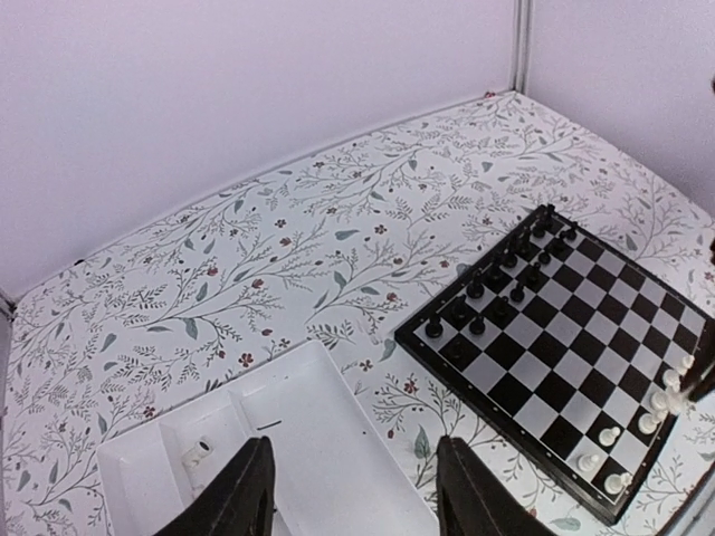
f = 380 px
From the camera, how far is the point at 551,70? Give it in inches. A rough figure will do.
27
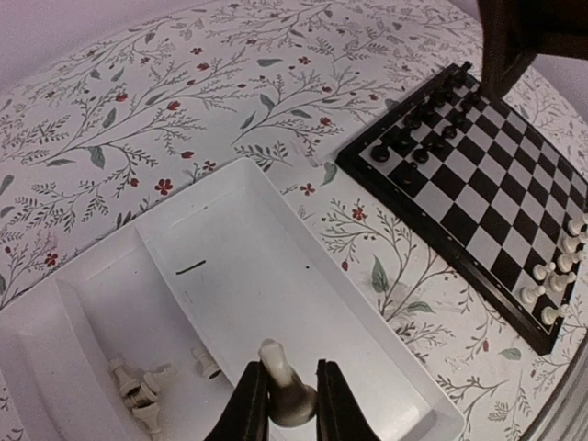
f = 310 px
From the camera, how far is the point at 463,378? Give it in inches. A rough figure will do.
8
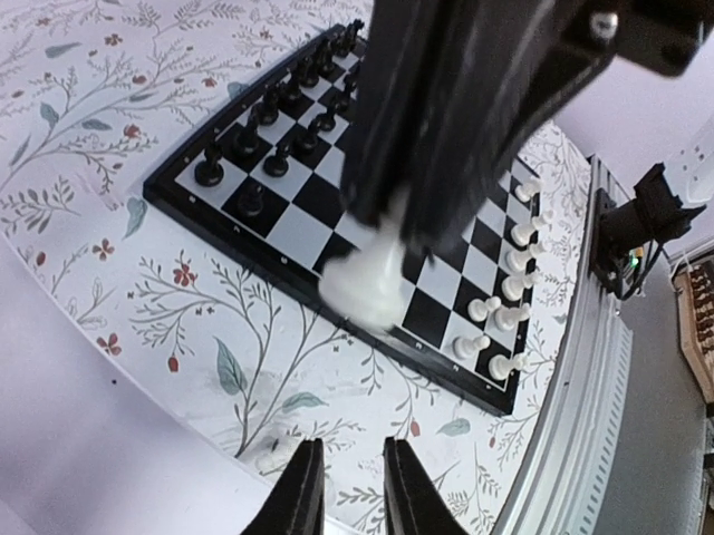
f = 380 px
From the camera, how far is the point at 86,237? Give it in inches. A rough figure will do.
7
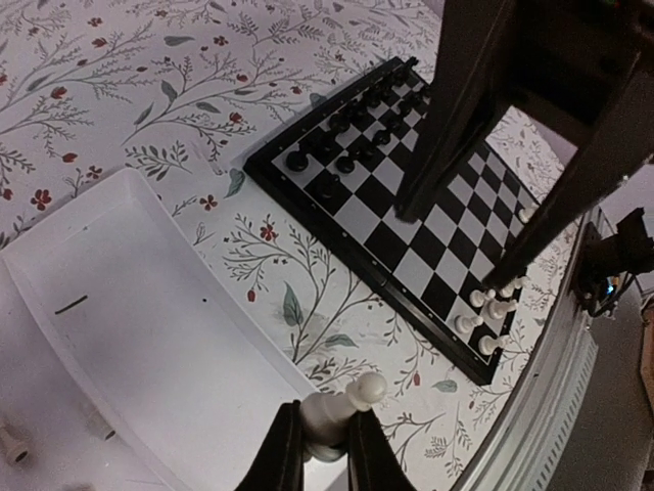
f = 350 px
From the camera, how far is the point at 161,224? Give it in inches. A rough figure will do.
9
